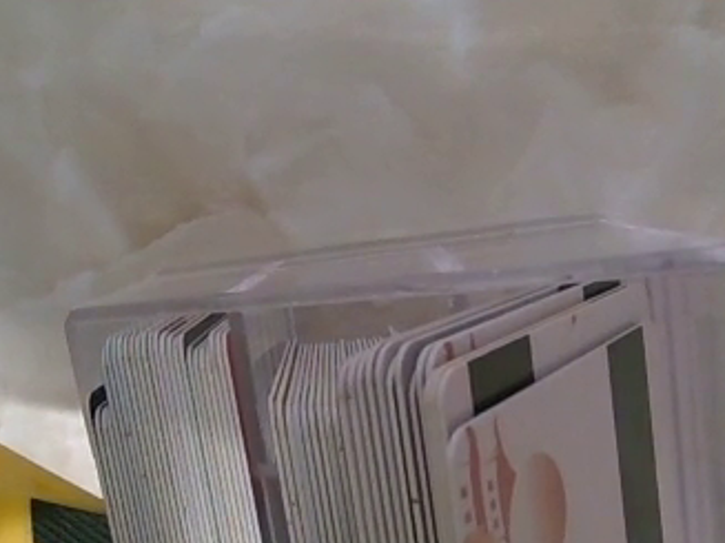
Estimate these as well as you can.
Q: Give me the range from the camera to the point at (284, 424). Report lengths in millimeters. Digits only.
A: 102
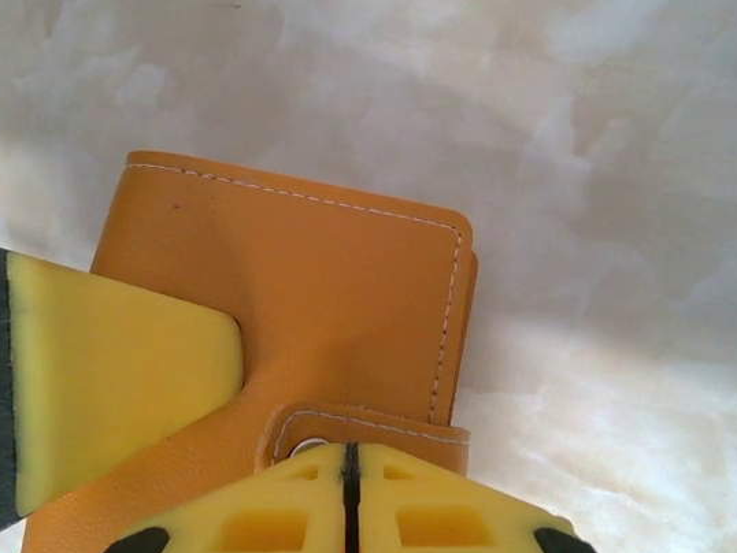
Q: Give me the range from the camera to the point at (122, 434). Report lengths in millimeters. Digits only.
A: 79
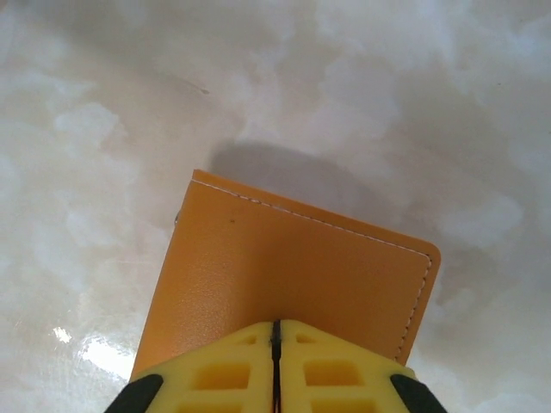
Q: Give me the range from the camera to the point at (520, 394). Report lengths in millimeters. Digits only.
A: 113
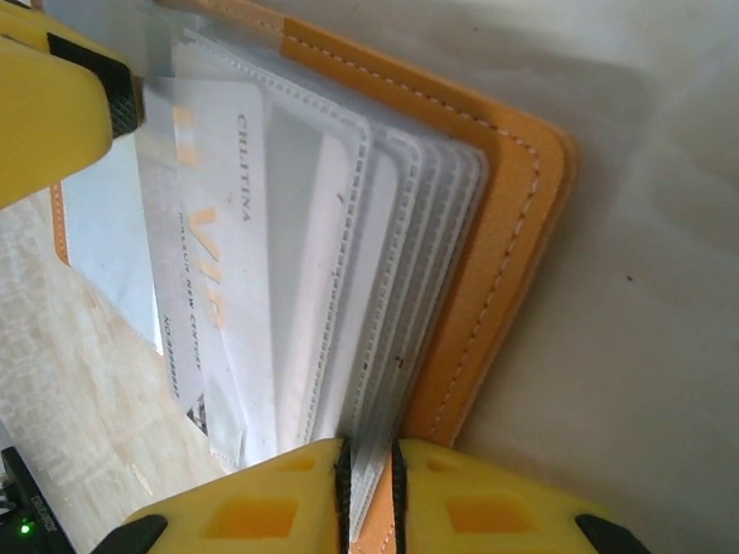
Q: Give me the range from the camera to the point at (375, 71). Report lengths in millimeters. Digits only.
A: 75
